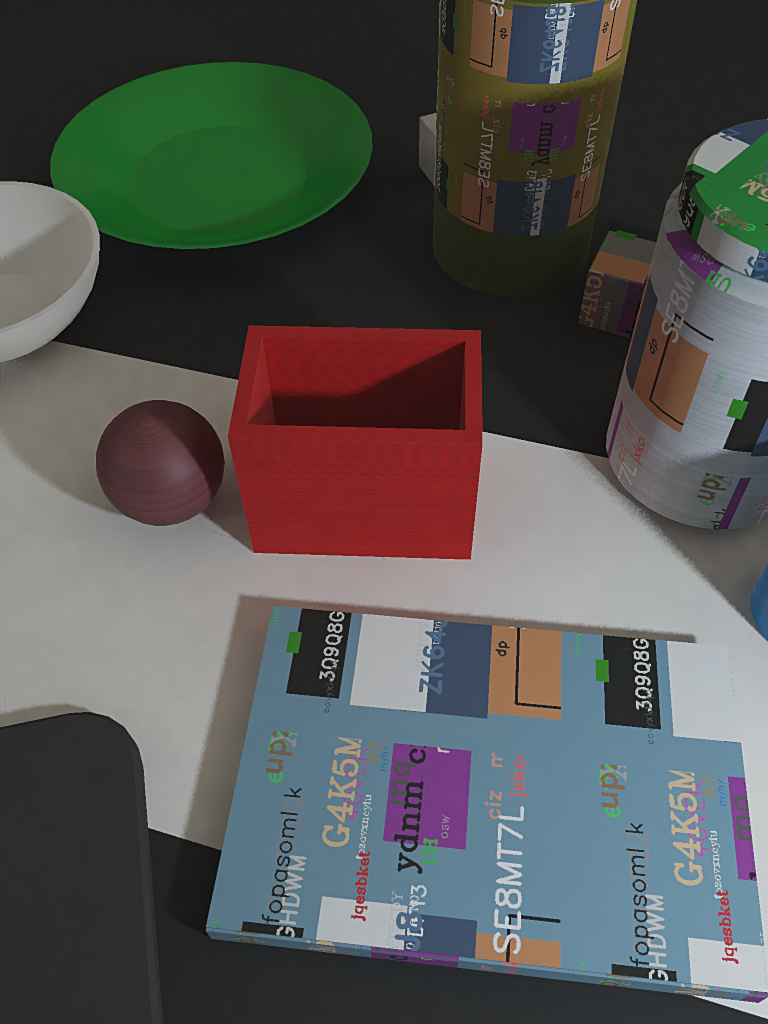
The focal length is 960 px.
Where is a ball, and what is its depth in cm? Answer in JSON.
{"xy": [160, 462], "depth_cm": 38.9}
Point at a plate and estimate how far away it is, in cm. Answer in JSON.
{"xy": [212, 154], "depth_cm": 59.3}
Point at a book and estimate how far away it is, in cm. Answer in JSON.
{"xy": [496, 804], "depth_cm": 34.0}
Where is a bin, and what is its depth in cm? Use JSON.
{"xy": [359, 467], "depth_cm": 36.9}
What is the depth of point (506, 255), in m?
0.495
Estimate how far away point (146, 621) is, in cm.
40.1
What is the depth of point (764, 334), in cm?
32.8
